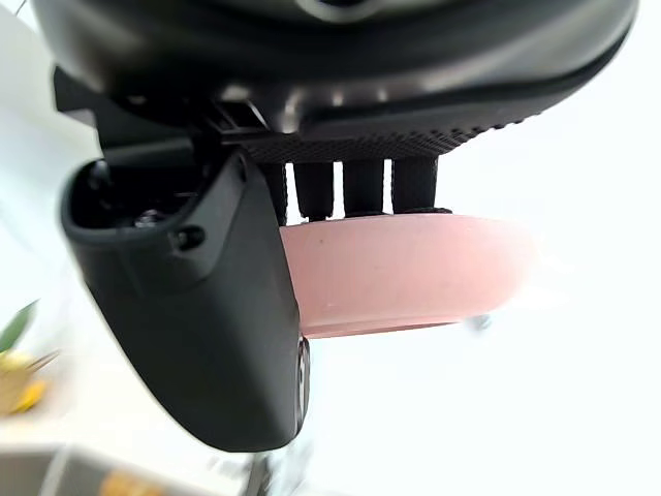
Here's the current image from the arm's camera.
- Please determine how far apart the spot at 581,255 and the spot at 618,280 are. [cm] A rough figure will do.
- 5 centimetres
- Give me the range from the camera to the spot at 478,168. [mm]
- 492 millimetres
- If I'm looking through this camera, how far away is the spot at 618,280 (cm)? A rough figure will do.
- 36 centimetres
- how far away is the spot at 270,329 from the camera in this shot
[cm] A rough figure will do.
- 6 centimetres
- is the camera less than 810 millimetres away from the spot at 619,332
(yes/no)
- yes
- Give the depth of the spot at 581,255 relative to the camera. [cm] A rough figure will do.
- 39 centimetres
